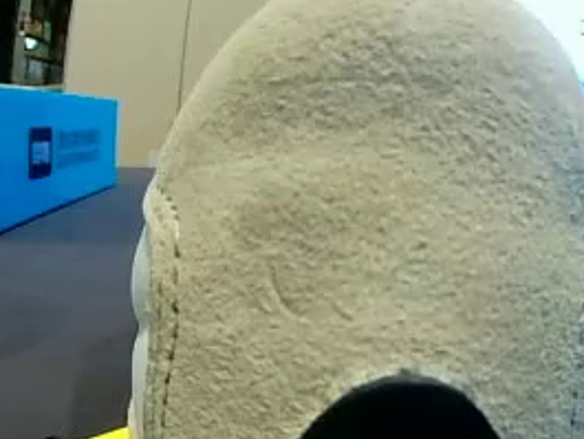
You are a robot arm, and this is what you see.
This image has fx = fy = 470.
**Question:** How far away from the viewer does the spot at [549, 298] sit? (in cm) Tell me briefly.
**Answer:** Looks like 6.5 centimeters.

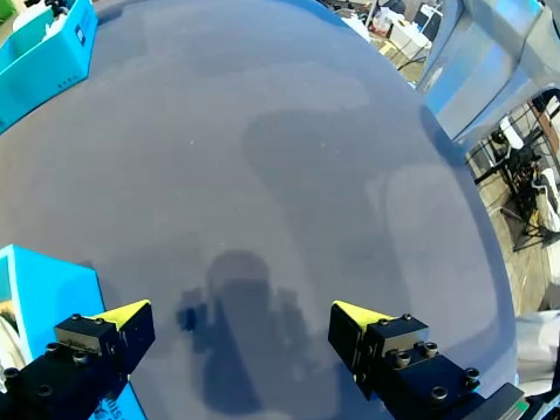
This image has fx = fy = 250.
**Question:** How far away from the viewer does the spot at [334, 373] sit? (in cm) Tell me briefly.
**Answer:** Looks like 24.4 centimeters.

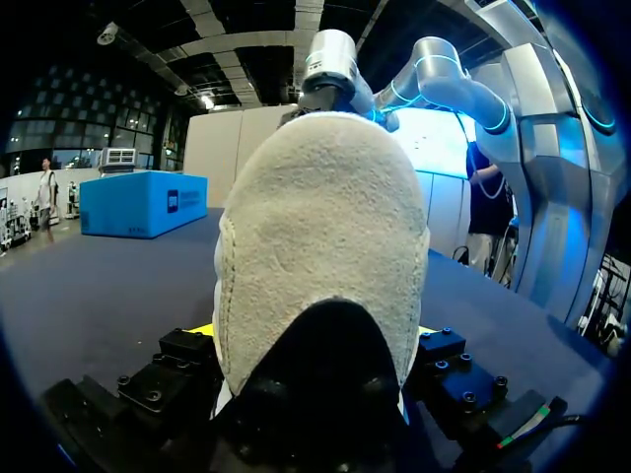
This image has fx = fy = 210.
**Question:** How far away from the viewer does the spot at [445, 147] sit? (in cm) Tell me briefly.
**Answer:** Looks like 147.9 centimeters.

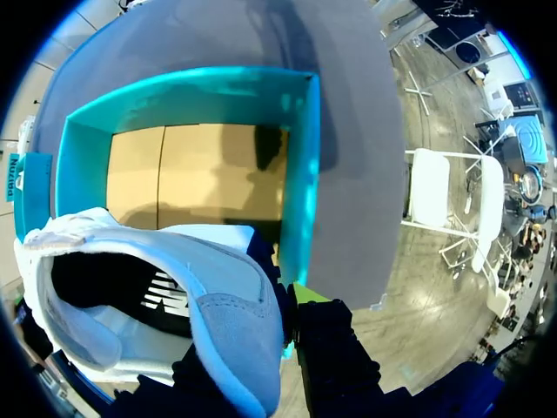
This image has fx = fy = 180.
**Question:** How far away from the viewer does the spot at [403, 252] sit? (in cm) Tell me briefly.
**Answer:** Looks like 120.1 centimeters.

